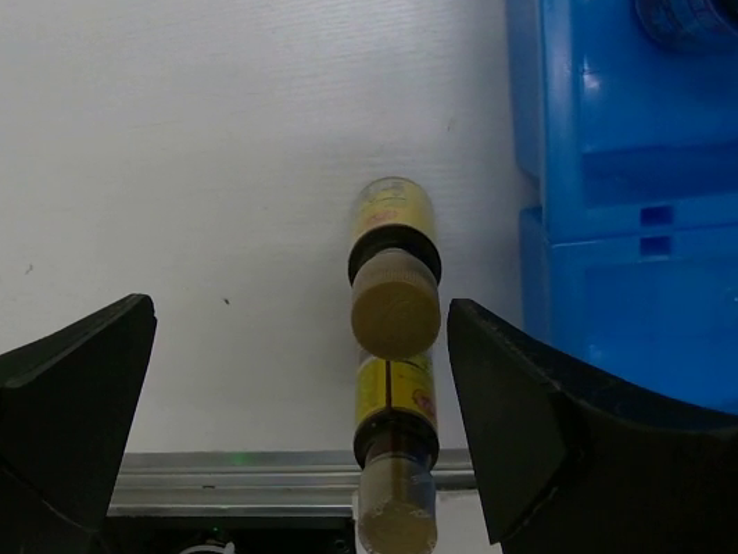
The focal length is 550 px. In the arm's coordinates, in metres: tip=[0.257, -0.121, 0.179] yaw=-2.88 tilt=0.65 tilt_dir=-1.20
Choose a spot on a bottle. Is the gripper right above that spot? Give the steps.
Bottle: pixel (393, 256)
Where the gripper would land: (337, 207)
Gap right in the picture ≈ 0.027 m
Gap up in the picture ≈ 0.005 m, after correcting for the viewing angle (in raw pixels, the point is below the landing spot)
Picture right, in the arm's axes = (cos(yaw), sin(yaw)) = (cos(-2.88), sin(-2.88)) = (-0.966, -0.259)
Picture up, in the arm's axes = (-sin(yaw), cos(yaw)) = (0.259, -0.966)
Move = gap right * picture right + gap up * picture up = 0.027 * (-0.966, -0.259) + 0.005 * (0.259, -0.966) = (-0.025, -0.012) m
New position = tip + move = (0.257, -0.121) + (-0.025, -0.012) = (0.232, -0.133) m
Distance to move = sqrt((-0.025)^2 + (-0.012)^2) = 0.028 m
Lined up (within 0.02 m)? 0.028 >= 0.02, so no
